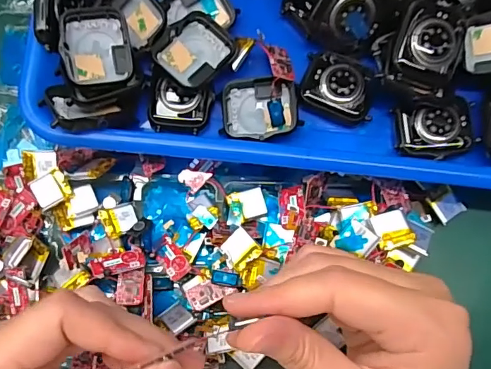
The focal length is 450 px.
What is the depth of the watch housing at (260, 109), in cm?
25.7
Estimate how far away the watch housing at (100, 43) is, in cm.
24.6
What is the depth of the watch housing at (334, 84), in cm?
25.9
